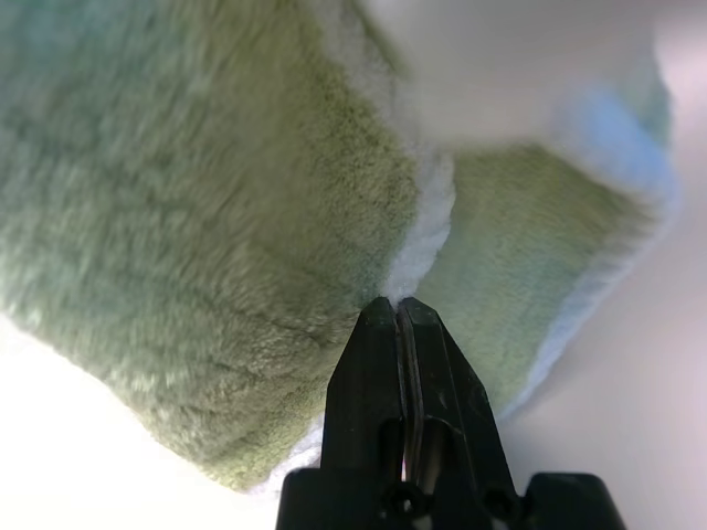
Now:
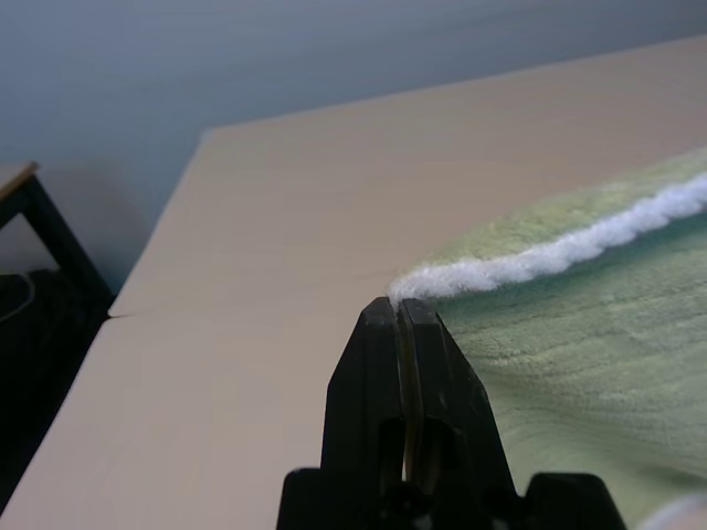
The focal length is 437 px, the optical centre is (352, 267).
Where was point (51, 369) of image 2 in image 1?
out of view
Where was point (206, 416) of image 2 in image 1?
out of view
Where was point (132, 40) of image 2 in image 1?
out of view
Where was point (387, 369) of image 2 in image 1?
on the gripper
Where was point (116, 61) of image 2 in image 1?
out of view
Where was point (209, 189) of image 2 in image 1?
out of view
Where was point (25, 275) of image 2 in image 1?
out of view
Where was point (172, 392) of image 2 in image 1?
out of view
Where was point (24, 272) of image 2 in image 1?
out of view
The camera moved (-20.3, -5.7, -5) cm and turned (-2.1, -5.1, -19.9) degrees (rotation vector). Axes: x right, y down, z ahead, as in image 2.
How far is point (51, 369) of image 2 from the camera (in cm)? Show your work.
Same point in image 1: out of view, so can't triangulate
Estimated depth: about 112.0 cm
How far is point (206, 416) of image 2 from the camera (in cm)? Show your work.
Same point in image 1: out of view, so can't triangulate
Estimated depth: about 33.9 cm
